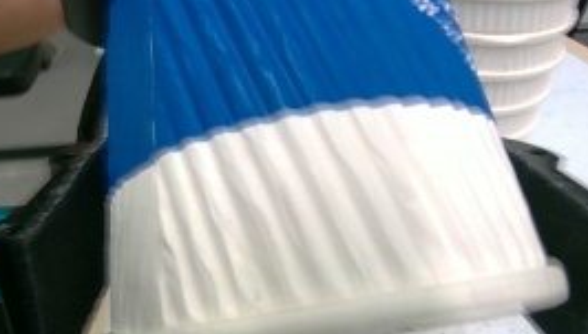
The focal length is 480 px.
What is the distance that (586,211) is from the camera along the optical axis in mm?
81

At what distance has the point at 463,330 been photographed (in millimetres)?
267

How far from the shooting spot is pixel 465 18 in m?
0.172

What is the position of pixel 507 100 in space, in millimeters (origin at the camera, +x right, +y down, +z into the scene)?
(80, -25, 189)

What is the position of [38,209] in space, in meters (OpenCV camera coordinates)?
(-0.042, 0.007, 0.076)

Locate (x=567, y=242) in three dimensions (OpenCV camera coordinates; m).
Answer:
(0.047, 0.013, 0.085)

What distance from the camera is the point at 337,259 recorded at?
80 millimetres

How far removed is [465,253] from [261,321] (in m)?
0.036

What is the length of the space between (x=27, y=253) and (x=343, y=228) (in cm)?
4.9

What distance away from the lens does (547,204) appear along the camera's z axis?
9.0 cm

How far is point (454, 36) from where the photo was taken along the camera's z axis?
0.097m

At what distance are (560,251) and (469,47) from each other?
0.107m

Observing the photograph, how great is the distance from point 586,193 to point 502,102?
0.111 metres

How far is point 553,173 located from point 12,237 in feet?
0.305

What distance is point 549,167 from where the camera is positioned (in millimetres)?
95

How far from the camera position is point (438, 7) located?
9.8 cm

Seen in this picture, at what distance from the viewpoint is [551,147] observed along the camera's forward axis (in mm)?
419
